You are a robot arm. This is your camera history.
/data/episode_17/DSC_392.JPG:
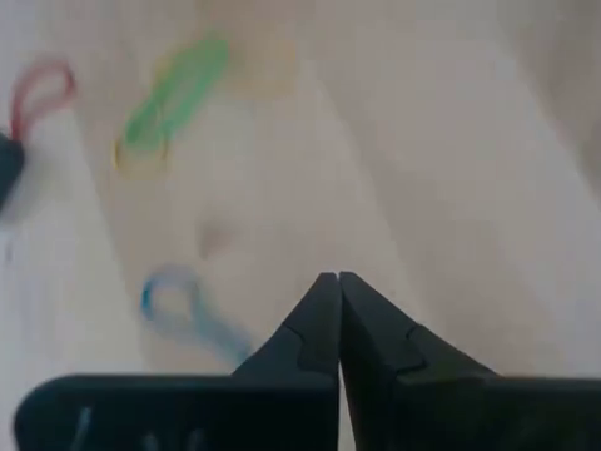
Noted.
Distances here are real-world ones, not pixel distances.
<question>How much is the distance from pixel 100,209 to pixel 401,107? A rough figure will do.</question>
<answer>173 mm.</answer>
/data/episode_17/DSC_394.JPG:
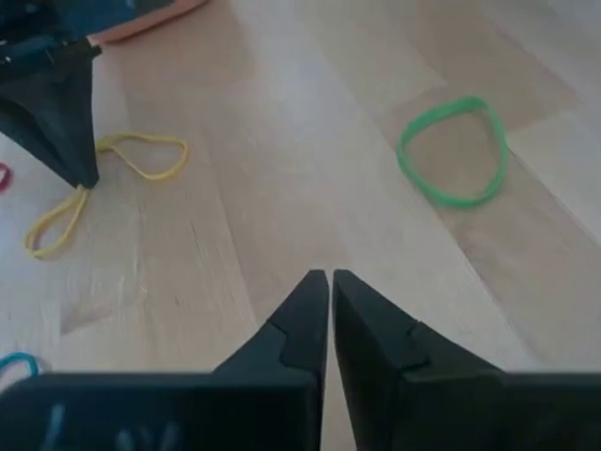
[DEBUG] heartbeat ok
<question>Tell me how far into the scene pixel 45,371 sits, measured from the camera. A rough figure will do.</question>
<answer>186 mm.</answer>
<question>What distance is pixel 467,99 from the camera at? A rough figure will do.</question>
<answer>217 mm.</answer>
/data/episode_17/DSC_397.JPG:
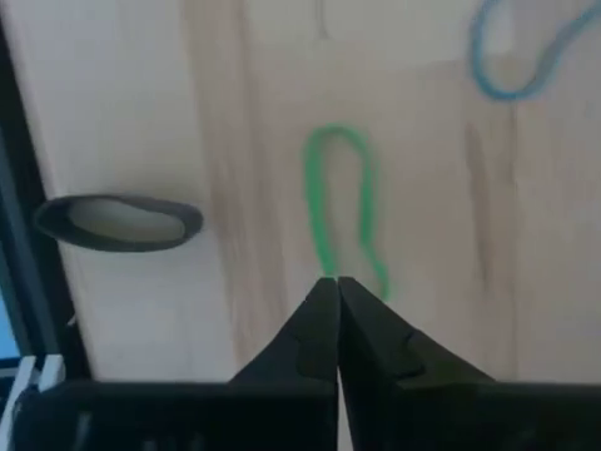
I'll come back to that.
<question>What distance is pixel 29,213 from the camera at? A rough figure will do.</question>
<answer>166 mm.</answer>
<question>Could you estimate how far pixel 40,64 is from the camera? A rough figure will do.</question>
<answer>155 mm.</answer>
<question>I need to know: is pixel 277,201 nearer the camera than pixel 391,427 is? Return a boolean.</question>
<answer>False</answer>
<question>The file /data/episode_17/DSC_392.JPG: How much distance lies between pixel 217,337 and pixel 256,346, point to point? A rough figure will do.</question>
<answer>21 mm.</answer>
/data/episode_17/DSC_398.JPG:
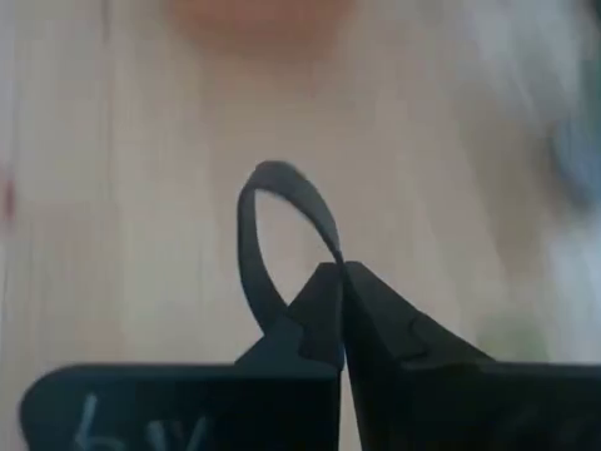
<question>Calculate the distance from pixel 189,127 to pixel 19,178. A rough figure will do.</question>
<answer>86 mm.</answer>
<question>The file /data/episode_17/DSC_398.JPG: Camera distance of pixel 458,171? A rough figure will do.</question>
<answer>290 mm.</answer>
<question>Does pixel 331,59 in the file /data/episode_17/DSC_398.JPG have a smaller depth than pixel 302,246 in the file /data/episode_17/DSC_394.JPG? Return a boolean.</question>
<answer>False</answer>
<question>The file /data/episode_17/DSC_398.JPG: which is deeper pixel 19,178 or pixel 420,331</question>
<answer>Pixel 19,178.</answer>
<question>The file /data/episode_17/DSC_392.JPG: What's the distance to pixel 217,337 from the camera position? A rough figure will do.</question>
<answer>205 mm.</answer>
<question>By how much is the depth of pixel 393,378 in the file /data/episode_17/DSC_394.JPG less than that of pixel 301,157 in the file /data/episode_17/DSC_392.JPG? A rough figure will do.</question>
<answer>153 mm.</answer>
